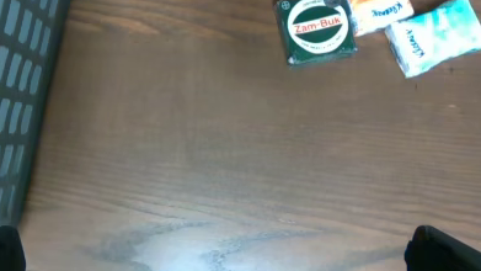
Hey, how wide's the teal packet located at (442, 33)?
4.4 cm
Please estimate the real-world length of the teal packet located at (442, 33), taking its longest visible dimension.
7.7 cm
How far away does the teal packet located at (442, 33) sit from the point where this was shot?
35.4 cm
